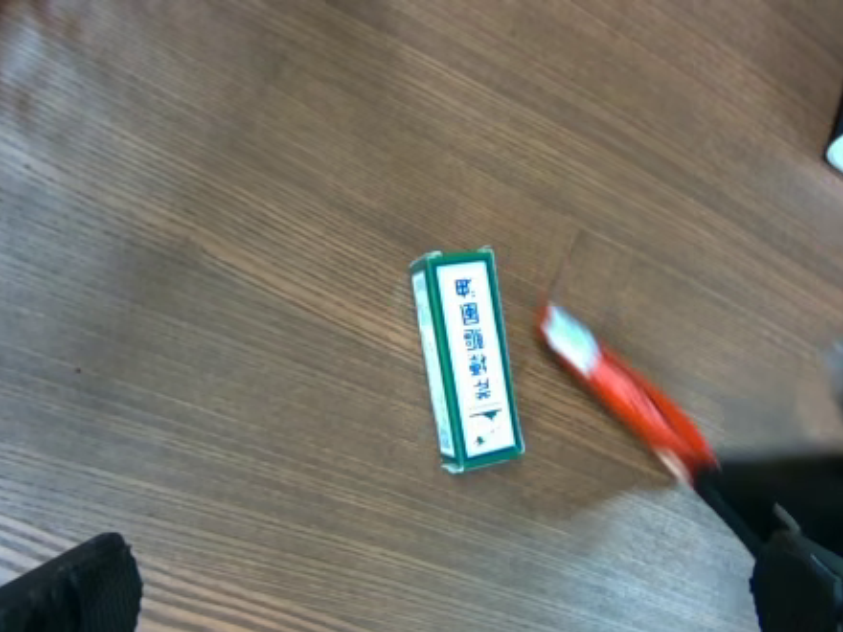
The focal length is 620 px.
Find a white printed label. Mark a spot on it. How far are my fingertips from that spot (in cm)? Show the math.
Where the fingertips would meet: pixel (445, 566), depth ≈ 9.5 cm
White printed label: pixel (468, 299), depth ≈ 27.2 cm
Forward = object depth - fingertip depth = 27.2 - 9.5 = 17.7 cm
Right of the fingertips ≈ 0.8 cm
Down from the fingertips ≈ -5.4 cm
Distance = √(forward² + right² + down²) = √(17.7² + 0.8² + (-5.4)²) = 18.5 cm
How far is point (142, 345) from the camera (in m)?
0.254
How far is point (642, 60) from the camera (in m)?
0.342
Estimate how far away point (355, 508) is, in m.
0.280
